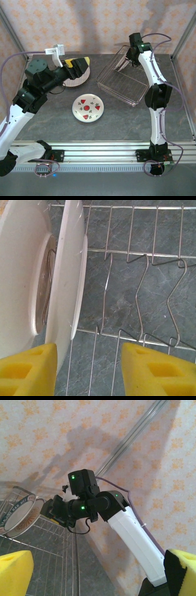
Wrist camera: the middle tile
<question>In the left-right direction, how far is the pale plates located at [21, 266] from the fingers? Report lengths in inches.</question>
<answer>1.9 in left</answer>
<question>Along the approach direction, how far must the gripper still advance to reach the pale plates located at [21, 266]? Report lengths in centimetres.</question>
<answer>5.1 cm</answer>
